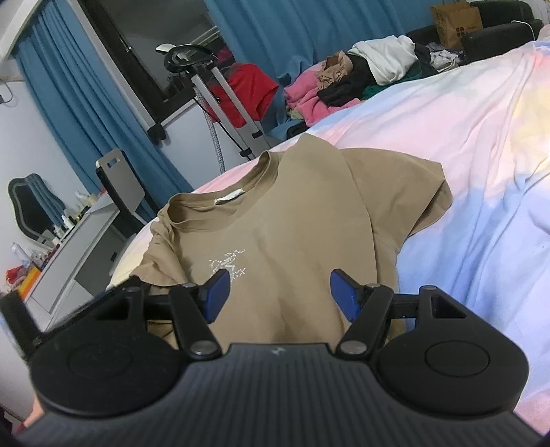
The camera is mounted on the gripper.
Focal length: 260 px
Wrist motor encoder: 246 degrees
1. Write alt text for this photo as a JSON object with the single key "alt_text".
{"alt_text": "A robot gripper's view of a long-sleeved garment spread out on a bed, with a pile of clothes and curtains behind it"}
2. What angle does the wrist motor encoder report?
246 degrees
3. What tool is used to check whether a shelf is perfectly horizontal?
a spirit level
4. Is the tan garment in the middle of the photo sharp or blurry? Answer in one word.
Sharp
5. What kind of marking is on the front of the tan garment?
a small white printed design
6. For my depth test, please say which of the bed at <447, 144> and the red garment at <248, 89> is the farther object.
the red garment
